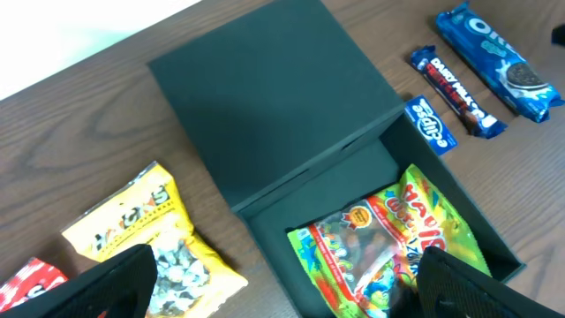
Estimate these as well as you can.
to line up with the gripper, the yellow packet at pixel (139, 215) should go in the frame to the right.
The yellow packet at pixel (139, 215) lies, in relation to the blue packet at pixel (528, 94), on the left side of it in the image.
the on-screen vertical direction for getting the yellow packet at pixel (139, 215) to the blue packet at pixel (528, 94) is up
